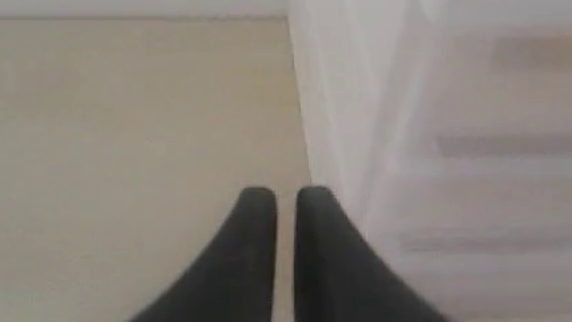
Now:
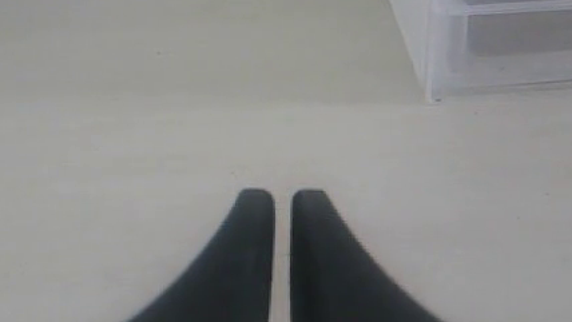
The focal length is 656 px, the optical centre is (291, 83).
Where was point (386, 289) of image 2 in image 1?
on the gripper
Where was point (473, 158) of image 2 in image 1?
out of view
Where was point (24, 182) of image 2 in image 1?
out of view
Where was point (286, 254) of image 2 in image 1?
moved
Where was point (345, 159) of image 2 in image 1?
out of view
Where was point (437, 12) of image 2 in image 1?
hidden
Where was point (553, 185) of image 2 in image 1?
out of view
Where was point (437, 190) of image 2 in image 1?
out of view
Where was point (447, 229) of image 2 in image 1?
out of view
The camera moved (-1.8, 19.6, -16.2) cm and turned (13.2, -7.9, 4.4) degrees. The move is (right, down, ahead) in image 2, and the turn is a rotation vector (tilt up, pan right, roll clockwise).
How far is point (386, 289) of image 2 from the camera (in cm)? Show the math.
Same point in image 1: it moves with the camera, so can't triangulate
Estimated depth: about 8.2 cm
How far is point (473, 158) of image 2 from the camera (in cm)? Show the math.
Same point in image 1: out of view, so can't triangulate
Estimated depth: about 42.1 cm
